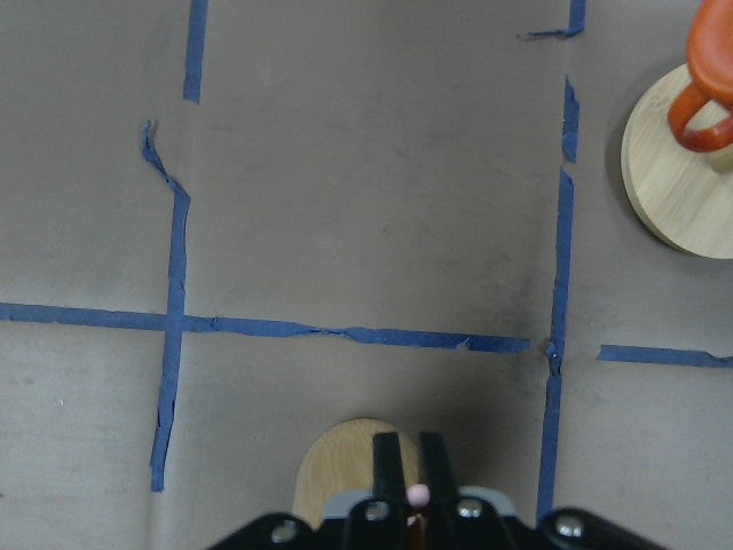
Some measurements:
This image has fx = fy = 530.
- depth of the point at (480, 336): 0.329 meters
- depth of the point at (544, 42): 0.335 meters
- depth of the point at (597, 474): 0.334 meters
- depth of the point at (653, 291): 0.338 meters
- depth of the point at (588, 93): 0.336 meters
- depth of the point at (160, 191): 0.317 meters
